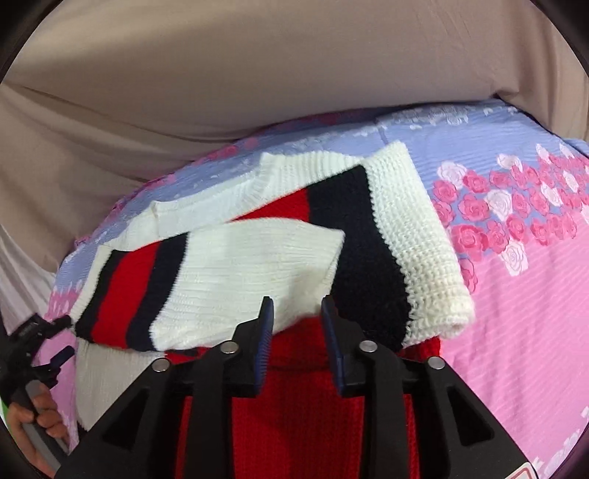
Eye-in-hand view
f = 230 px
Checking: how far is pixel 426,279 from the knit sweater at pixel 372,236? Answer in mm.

Around 54 mm.

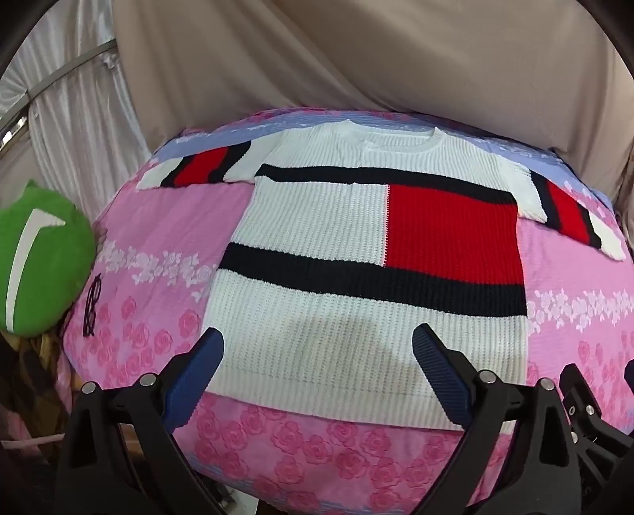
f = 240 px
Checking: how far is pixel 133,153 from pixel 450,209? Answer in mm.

Around 863 mm.

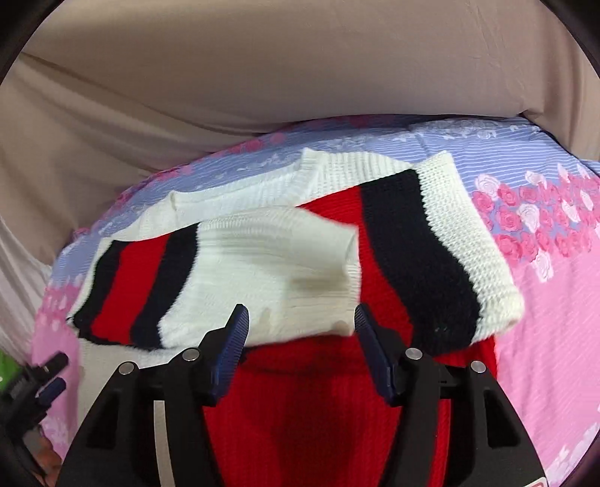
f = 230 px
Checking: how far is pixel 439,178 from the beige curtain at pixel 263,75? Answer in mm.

Around 249 mm.

